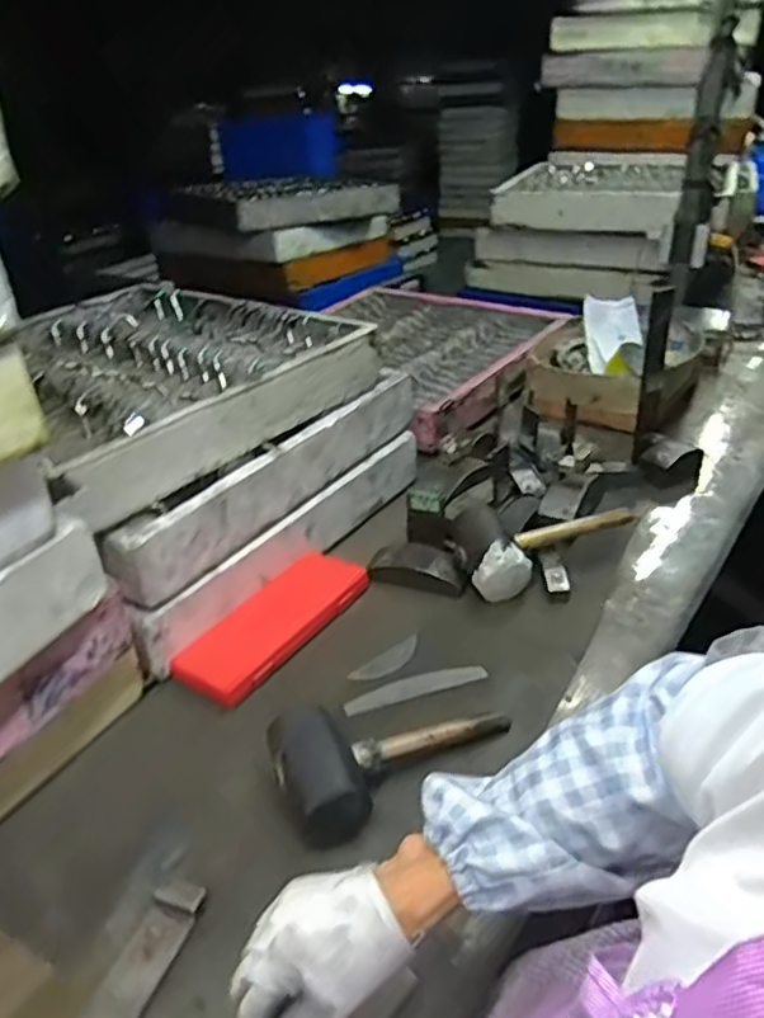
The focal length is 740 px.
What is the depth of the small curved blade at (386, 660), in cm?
82.6
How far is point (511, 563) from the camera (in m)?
0.931
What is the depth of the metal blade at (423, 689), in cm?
80.0
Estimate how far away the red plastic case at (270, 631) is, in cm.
88.2
